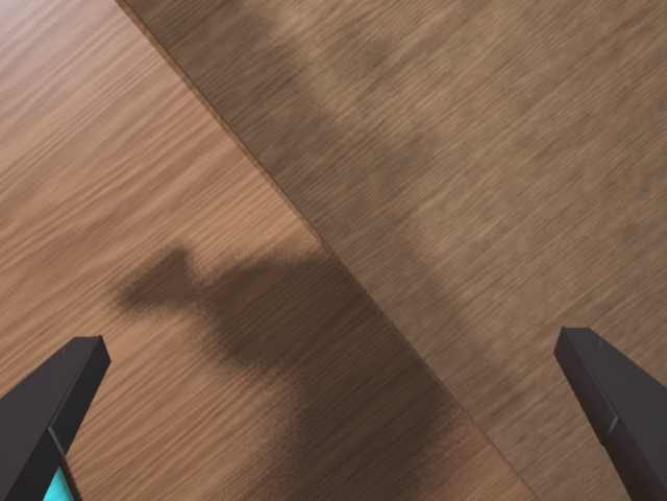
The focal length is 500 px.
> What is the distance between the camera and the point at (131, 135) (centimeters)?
16.6 cm
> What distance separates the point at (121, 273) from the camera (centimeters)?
18.6 cm
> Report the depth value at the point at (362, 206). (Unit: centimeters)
125.6 cm
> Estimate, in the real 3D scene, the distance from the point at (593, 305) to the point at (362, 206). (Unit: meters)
1.037 m
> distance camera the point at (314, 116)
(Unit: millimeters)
1110 mm
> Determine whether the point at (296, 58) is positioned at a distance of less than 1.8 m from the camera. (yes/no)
yes
